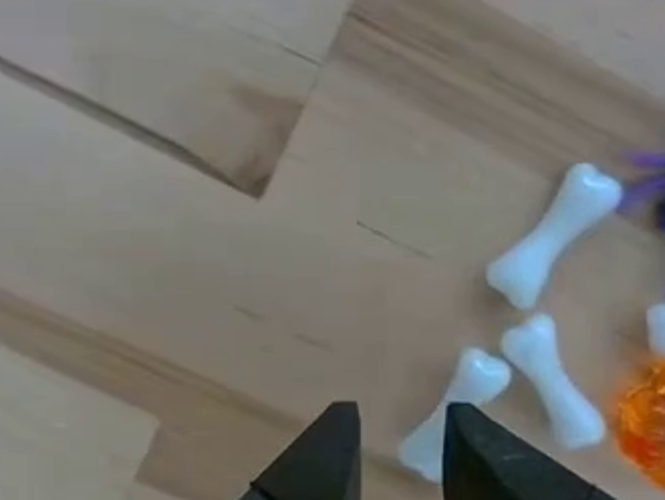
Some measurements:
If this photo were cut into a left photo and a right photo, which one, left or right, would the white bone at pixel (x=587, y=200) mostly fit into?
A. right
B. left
A. right
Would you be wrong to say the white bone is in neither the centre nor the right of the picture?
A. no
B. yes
B. yes
